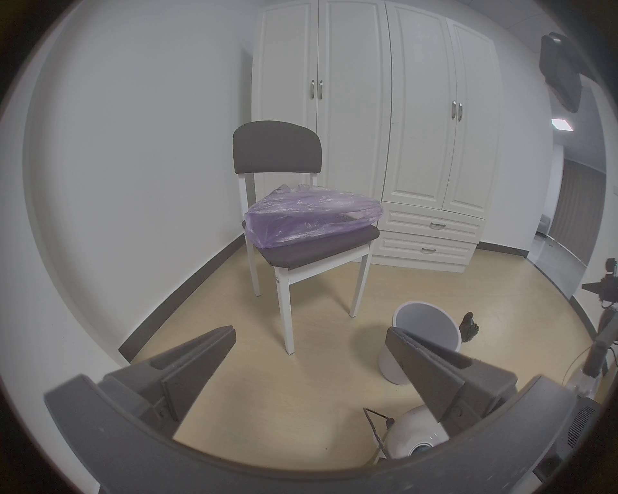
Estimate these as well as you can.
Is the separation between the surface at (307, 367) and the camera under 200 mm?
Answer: No.
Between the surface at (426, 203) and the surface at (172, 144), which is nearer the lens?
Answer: The surface at (172, 144).
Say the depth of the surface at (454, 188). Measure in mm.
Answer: Approximately 766 mm.
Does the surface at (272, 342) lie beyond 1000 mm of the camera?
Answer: No.
